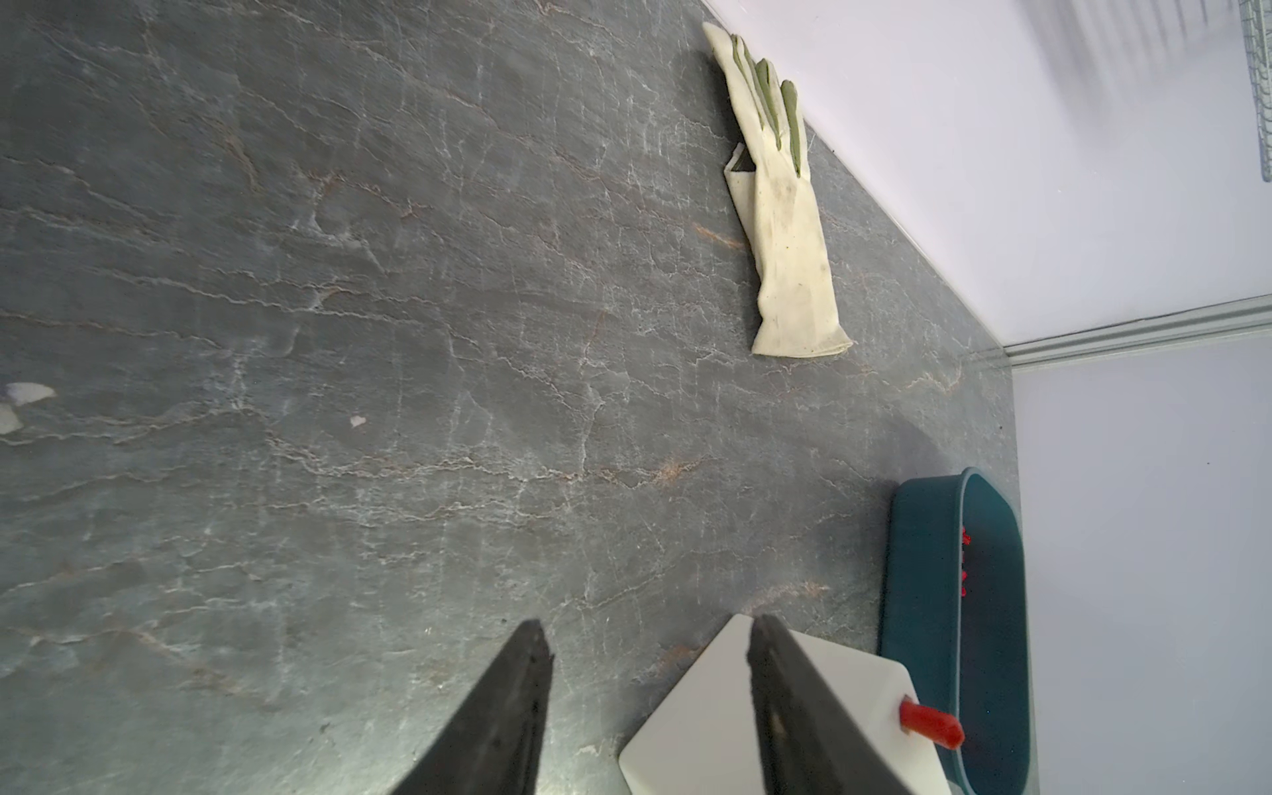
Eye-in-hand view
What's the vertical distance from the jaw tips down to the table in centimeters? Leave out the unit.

13.7

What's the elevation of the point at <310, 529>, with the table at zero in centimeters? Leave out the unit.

0.0

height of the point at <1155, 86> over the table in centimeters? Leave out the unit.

21.2

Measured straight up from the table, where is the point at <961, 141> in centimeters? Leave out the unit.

8.1

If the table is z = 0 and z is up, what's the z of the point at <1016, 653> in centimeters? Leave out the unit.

5.7

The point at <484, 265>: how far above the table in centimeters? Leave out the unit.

0.0

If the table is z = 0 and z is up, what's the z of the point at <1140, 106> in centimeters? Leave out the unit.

20.1

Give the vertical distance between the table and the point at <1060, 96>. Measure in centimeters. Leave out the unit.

15.7

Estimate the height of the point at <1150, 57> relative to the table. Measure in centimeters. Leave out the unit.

21.3

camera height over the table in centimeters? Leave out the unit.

22.0

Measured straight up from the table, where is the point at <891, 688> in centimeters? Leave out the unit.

11.6

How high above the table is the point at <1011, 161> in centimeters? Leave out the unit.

10.6

